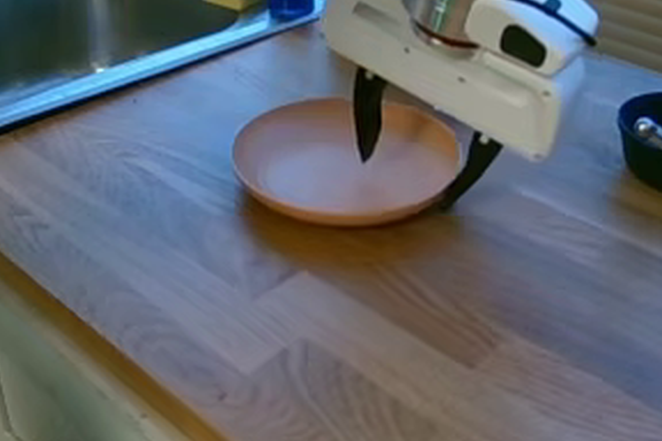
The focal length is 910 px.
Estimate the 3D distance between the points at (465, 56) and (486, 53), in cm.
2.6
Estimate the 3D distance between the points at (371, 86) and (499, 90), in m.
0.113
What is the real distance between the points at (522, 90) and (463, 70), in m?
0.044
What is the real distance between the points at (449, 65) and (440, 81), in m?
0.016
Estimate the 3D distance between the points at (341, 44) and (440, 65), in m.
0.083
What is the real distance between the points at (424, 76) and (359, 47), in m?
0.055
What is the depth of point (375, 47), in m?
0.655
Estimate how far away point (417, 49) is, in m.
0.634
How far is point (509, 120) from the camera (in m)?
0.619
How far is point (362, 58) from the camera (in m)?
0.669
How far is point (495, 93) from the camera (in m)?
0.614
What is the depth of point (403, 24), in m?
0.633
